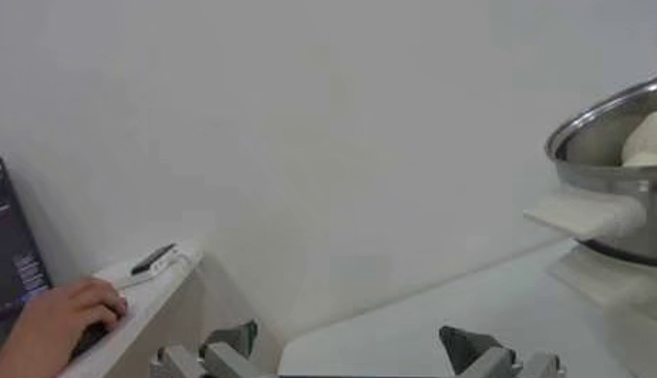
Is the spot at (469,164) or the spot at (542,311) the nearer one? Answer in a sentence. The nearer to the camera, of the spot at (469,164) and the spot at (542,311), is the spot at (542,311).
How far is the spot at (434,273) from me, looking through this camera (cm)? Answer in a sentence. Looking through the camera, the spot at (434,273) is about 72.1 centimeters away.
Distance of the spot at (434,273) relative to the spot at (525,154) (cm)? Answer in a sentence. The direct distance between the spot at (525,154) and the spot at (434,273) works out to 22.2 centimeters.
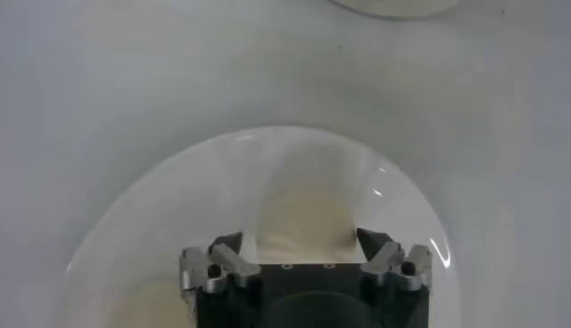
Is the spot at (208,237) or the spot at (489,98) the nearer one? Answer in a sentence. The nearer to the camera, of the spot at (208,237) and the spot at (489,98), is the spot at (208,237).
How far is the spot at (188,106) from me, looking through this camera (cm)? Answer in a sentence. Looking through the camera, the spot at (188,106) is about 22.2 centimeters away.
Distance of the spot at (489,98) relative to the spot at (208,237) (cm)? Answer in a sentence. The direct distance between the spot at (208,237) and the spot at (489,98) works out to 29.2 centimeters.
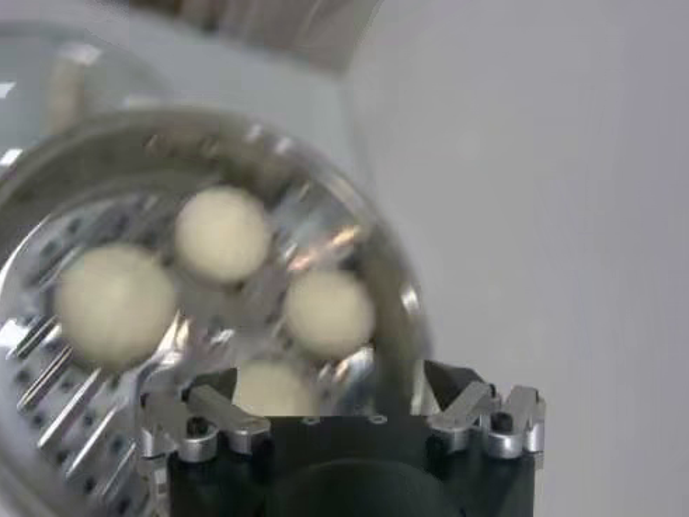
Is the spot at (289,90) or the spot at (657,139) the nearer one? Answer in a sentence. The nearer to the camera, of the spot at (289,90) and the spot at (657,139), is the spot at (657,139).
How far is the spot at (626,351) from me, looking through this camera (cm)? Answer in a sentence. Looking through the camera, the spot at (626,351) is about 41.1 centimeters away.
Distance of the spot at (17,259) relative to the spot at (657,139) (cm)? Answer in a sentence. The direct distance between the spot at (657,139) and the spot at (17,259) works out to 50.7 centimeters.
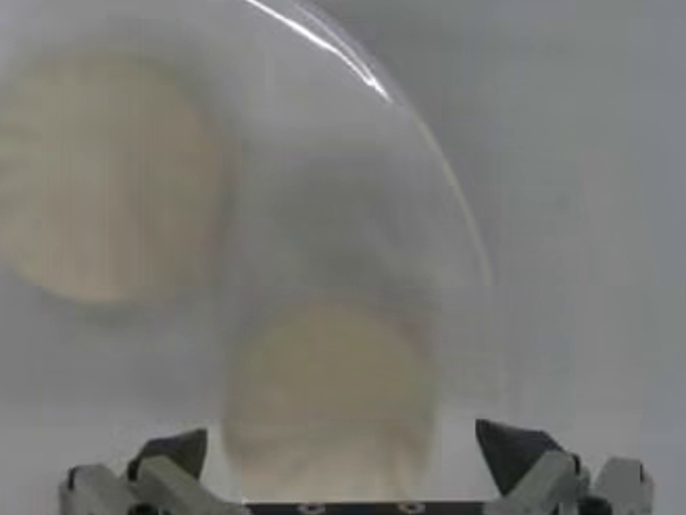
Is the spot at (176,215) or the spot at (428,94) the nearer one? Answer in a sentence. The nearer to the camera, of the spot at (176,215) and the spot at (428,94), is the spot at (176,215).
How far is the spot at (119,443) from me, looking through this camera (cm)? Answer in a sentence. Looking through the camera, the spot at (119,443) is about 22.9 centimeters away.
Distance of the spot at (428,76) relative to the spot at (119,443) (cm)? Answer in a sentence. The direct distance between the spot at (119,443) and the spot at (428,76) works out to 18.1 centimeters.
